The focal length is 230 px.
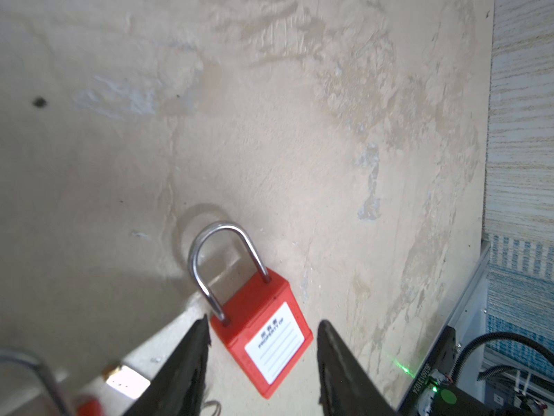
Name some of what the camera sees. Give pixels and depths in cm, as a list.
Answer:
- red padlock (261, 334): 11.1 cm
- table (268, 144): 12.1 cm

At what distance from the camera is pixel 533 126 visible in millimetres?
374

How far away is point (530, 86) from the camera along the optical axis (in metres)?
0.360

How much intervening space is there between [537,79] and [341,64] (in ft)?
1.316

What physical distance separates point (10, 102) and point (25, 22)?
2.2 cm

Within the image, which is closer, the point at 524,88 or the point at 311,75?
the point at 311,75

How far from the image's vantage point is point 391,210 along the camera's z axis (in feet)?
0.703

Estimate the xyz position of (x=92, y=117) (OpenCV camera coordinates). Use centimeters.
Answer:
(-6.2, -2.9, 7.4)

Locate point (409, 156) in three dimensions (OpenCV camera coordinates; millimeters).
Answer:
(121, -45, 221)

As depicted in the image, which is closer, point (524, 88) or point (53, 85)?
point (53, 85)

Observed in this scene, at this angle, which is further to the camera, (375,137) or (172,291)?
(375,137)

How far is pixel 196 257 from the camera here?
0.101 metres

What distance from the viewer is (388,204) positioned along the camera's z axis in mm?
209

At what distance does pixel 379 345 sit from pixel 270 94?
0.780 feet

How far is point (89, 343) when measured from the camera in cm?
8.4

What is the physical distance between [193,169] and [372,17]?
15.9 cm

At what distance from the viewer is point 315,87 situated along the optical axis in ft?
0.445

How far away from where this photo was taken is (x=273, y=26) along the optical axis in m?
0.112
